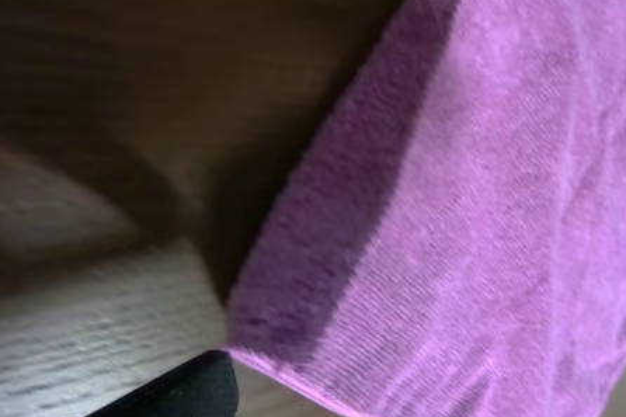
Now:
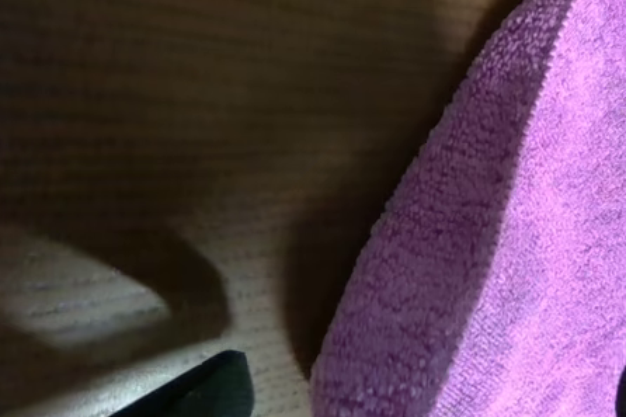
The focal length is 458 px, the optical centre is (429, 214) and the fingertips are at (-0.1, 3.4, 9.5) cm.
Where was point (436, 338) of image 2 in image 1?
[337, 264]
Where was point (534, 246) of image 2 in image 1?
[455, 205]
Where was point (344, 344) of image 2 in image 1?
[256, 275]
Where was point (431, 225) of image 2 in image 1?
[342, 171]
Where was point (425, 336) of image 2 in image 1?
[329, 263]
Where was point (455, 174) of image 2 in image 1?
[365, 126]
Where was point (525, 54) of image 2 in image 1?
[431, 16]
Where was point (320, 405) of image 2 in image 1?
[233, 325]
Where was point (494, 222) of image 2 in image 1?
[397, 167]
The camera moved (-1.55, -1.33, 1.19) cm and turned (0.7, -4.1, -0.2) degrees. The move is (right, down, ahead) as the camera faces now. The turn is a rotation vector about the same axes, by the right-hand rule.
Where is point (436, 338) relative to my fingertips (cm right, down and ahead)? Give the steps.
Same point in image 1: (337, 264)
Lens distortion: small
Without the rotation = (337, 264) rotated by (-0.7, 4.1, 0.2) degrees = (370, 269)
Shift in y = 269 - 338 = -69 px
Pixels from centre = 269 - 214 = 55 px
Depth = (focal length * move down - pixels from centre * move ahead) / shift = (458 * (-1.33) - 55 * 1.19) / (-69) = (-609.14 - 65.45) / (-69) = -674.59 / (-69) = 9.8 cm
Right of the camera = (x - centre x) * depth / focal length = (436 - 429) * 9.8 / 458 = 0.1 cm
Down from the camera = (y - centre y) * depth / focal length = (338 - 214) * 9.8 / 458 = 2.7 cm
From the fingertips = (right, down, depth) - fingertips = (0.1, 2.7, 9.8) - (-0.1, 3.4, 9.5) = (0.2, -0.7, 0.3) cm
Would the fingertips close on that exact spot? maybe
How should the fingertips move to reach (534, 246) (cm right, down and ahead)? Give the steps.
Same point in image 1: (455, 205)
Lens distortion: small
Without the rotation = (455, 205) rotated by (-0.7, 4.1, 0.2) degrees = (488, 211)
Shift in x = 488 - 534 = -46 px
Pixels from centre = 488 - 429 = 59 px
Depth = (focal length * move right - pixels from centre * move ahead) / shift = (458 * (-1.55) - 59 * 1.19) / (-46) = (-709.9 - 70.21) / (-46) = -780.11 / (-46) = 17.0 cm
Right of the camera = (x - centre x) * depth / focal length = (534 - 429) * 17.0 / 458 = 3.9 cm
Down from the camera = (y - centre y) * depth / focal length = (246 - 214) * 17.0 / 458 = 1.2 cm
From the fingertips = (right, down, depth) - fingertips = (3.9, 1.2, 17.0) - (-0.1, 3.4, 9.5) = (4.0, -2.2, 7.5) cm
Would the fingertips close on that exact spot? no
